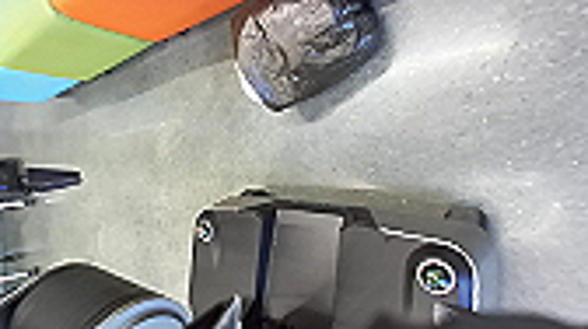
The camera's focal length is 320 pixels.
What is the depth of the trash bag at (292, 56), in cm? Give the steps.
True size ≈ 32.0 cm
Opposite edges: (239, 56), (369, 56)
Size in the image = 369 - 239 = 130 px
Depth = focal length * true size / size in the image = 320 * 32.0 / 130 = 78.8 cm
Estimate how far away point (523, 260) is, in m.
0.653
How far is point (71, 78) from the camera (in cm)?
147.9
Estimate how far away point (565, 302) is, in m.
0.615
